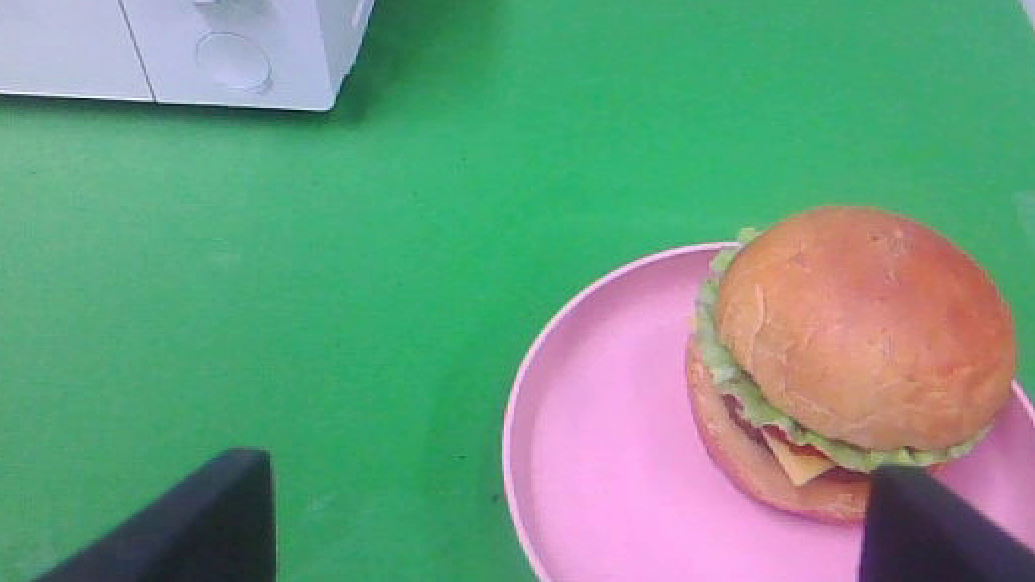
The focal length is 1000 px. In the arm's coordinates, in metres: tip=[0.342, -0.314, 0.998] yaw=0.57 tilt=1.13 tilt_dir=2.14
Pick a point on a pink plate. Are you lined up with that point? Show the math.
Pink plate: pixel (620, 523)
Where the gripper would land if lowered vertically: below the image
Offset right in the image ≈ 0.018 m
Offset up in the image ≈ 0.130 m
Image right, in the arm's axes = (cos(yaw), sin(yaw)) = (cos(0.57), sin(0.57)) = (0.842, 0.540)
Image up, in the arm's axes = (-sin(yaw), cos(yaw)) = (-0.540, 0.842)
Move = offset right × image right + offset up × image up = 0.018 × (0.842, 0.540) + 0.130 × (-0.540, 0.842) = (-0.055, 0.119) m
New position = tip + move = (0.342, -0.314) + (-0.055, 0.119) = (0.287, -0.195) m
Distance to move = √((-0.055)² + 0.119²) = 0.131 m
Lined up (within 0.02 m)? 0.131 ≥ 0.02, so no
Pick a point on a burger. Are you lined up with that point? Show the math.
Burger: pixel (860, 351)
Where the gripper would land if lowered vertically: below the image
Offset right in the image ≈ 0.095 m
Offset up in the image ≈ 0.144 m
Image right, in the arm's axes = (cos(yaw), sin(yaw)) = (cos(0.57), sin(0.57)) = (0.842, 0.540)
Image up, in the arm's axes = (-sin(yaw), cos(yaw)) = (-0.540, 0.842)
Move = offset right × image right + offset up × image up = 0.095 × (0.842, 0.540) + 0.144 × (-0.540, 0.842) = (0.002, 0.173) m
New position = tip + move = (0.342, -0.314) + (0.002, 0.173) = (0.344, -0.141) m
Distance to move = √(0.002² + 0.173²) = 0.173 m
Lined up (within 0.02 m)? 0.173 ≥ 0.02, so no
